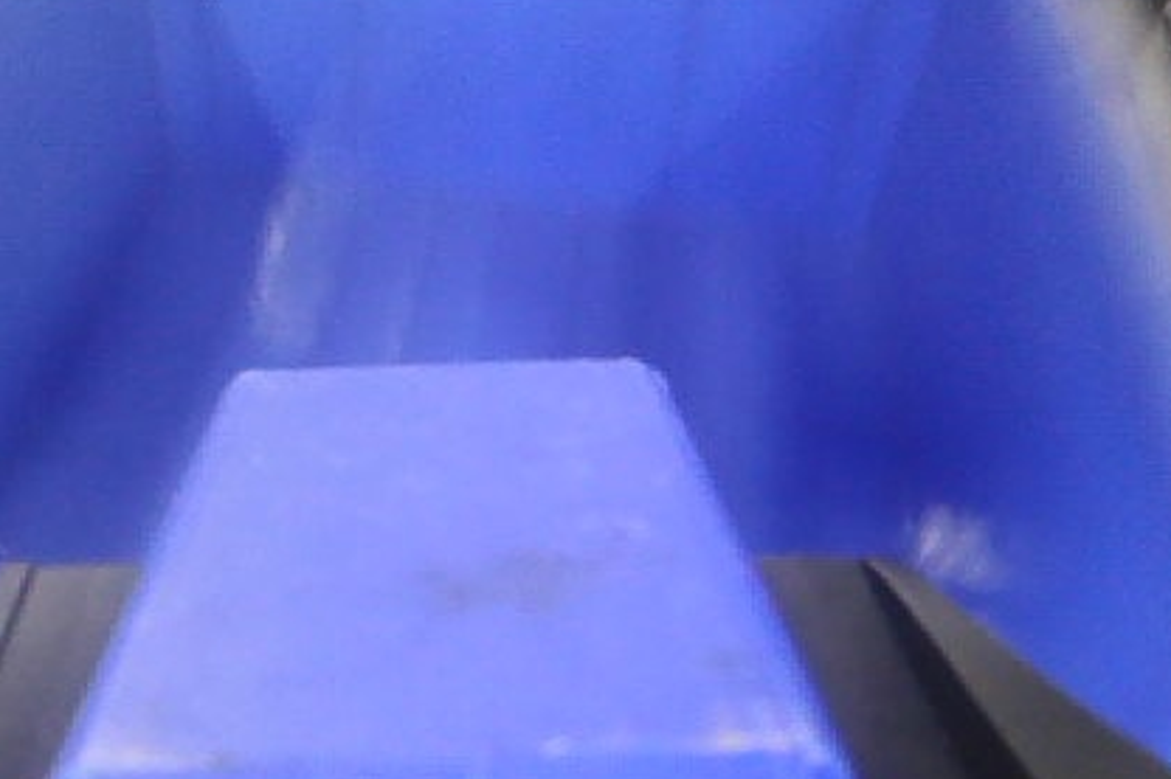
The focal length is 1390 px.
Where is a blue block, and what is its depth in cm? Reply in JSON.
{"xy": [451, 718], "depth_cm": 7.2}
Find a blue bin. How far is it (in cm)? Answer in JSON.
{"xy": [775, 133], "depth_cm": 56.4}
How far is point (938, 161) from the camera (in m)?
0.501
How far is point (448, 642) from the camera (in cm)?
7.7
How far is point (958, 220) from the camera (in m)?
0.471
